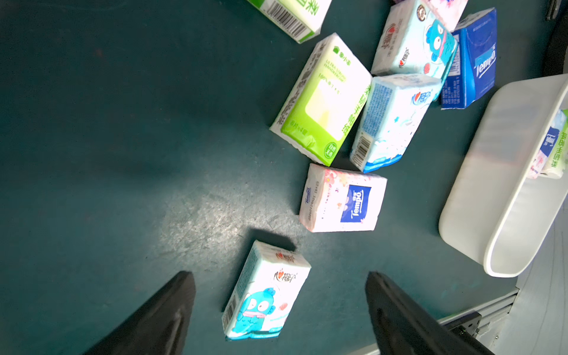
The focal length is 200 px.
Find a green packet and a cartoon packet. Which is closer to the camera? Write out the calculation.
Green packet: pixel (318, 115), depth ≈ 13.8 cm
Cartoon packet: pixel (275, 271), depth ≈ 15.9 cm
Comparison: 13.8 < 15.9
Closer: green packet
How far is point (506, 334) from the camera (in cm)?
53.9
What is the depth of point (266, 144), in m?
0.157
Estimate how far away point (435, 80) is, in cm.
16.4
